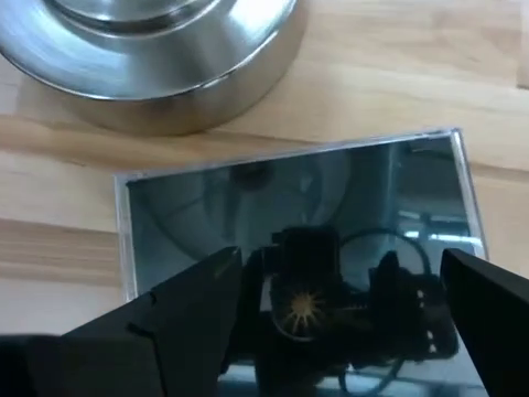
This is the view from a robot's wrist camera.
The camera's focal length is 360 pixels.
Which way should the end effector shift to line up with the dark jewel case at pixel (299, 236), left or right?
A) left
B) right
Answer: A
